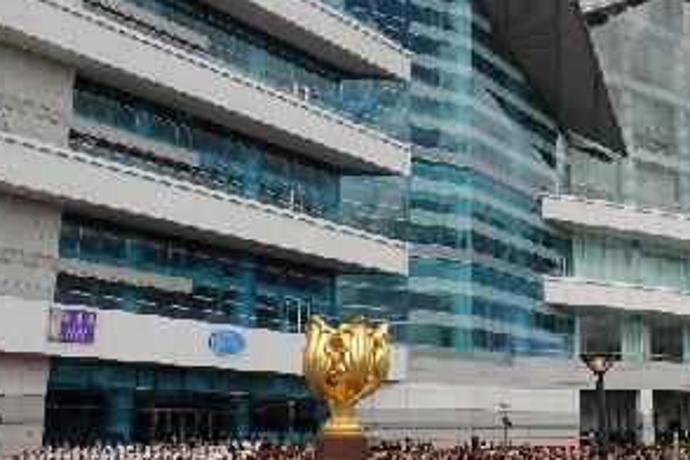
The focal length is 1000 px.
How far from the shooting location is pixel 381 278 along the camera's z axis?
6263 centimetres

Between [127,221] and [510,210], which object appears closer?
[127,221]

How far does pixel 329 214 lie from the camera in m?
61.1

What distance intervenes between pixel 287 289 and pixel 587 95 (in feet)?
102

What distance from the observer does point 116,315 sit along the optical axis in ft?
151

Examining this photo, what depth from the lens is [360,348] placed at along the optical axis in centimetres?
3103

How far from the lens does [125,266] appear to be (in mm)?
49574

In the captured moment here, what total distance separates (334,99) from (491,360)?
19276 millimetres

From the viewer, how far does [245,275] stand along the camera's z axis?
5586 centimetres

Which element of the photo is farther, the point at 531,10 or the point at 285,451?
the point at 531,10

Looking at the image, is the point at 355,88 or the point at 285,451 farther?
the point at 355,88

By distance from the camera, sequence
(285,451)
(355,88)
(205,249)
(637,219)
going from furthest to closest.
(637,219)
(355,88)
(205,249)
(285,451)

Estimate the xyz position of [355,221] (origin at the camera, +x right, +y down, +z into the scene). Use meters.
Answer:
(0.72, -0.52, 62.34)

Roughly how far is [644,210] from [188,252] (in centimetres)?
3902

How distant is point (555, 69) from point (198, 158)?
32.3 meters

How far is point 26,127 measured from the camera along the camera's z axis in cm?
4558

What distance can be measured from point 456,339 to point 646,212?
22891 millimetres

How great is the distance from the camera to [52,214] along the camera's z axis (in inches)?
1826

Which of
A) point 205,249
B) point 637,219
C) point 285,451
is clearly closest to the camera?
point 285,451

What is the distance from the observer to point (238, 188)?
55.4m

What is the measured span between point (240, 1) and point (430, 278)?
20539 millimetres

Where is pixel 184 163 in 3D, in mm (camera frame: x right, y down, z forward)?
(-8120, -3450, 53034)

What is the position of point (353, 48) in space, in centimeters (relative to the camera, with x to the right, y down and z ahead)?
(54, -1069, 5920)
